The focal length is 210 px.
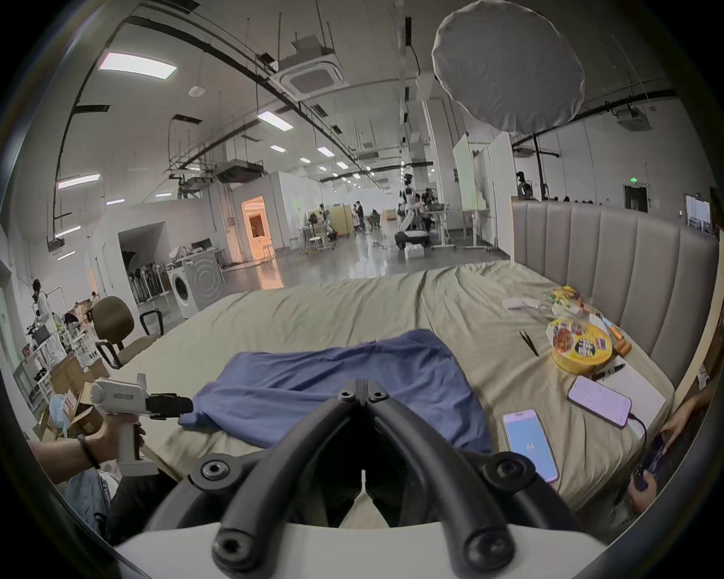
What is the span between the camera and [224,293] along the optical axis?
269.5cm

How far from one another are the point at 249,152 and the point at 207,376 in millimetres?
8157

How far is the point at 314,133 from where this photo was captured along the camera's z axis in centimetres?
583.7

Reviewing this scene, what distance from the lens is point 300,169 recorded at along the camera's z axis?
6.961m

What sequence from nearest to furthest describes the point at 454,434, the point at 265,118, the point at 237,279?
the point at 454,434 → the point at 265,118 → the point at 237,279

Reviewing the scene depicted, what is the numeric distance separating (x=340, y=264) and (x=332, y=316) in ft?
11.251

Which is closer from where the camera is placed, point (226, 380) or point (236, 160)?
point (226, 380)

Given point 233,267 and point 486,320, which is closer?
point 486,320

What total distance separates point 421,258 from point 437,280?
2.614 m

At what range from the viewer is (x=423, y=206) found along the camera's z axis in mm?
3975

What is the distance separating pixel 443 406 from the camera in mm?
337

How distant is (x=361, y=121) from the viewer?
629.9 centimetres

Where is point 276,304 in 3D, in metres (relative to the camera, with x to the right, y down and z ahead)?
(-0.431, 0.073, 1.026)

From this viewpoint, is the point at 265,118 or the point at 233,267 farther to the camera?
the point at 233,267

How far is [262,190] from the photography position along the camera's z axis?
6448 millimetres

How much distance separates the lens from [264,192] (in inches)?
254.98

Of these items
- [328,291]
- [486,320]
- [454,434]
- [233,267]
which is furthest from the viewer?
[233,267]

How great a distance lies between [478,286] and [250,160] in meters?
8.195

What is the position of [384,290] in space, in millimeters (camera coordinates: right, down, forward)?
(100, 4, 962)

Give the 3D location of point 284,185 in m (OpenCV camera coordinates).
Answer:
(-2.675, -3.582, 6.463)

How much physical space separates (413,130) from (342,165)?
278.5cm

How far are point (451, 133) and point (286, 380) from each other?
6.661 m

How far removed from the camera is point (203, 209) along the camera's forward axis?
20.006 feet
